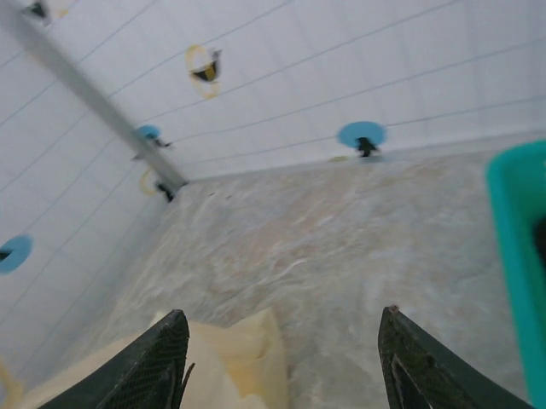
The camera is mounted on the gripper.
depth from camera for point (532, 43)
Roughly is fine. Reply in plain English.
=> 39 cm, roughly.
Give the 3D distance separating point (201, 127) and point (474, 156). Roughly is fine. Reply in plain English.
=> My estimate is 54 cm.
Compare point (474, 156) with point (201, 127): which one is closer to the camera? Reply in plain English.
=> Closer: point (474, 156)
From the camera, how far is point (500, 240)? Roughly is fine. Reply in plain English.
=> Looks like 27 cm.
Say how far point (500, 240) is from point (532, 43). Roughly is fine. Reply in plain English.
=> 28 cm
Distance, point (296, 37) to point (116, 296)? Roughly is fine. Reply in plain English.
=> About 63 cm apart.
